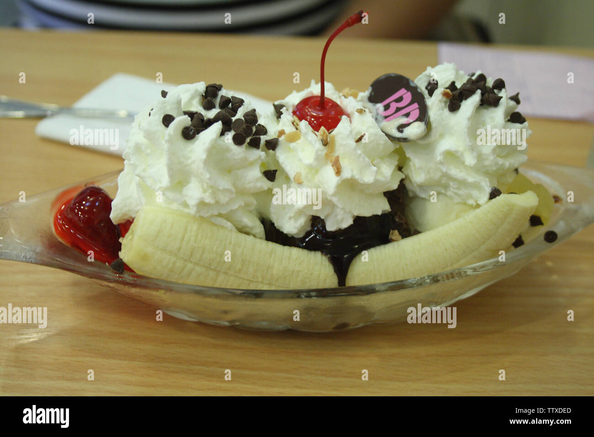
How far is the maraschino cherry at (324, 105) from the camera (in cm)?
24.2
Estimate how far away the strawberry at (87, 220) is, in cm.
24.4
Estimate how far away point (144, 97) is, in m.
0.378
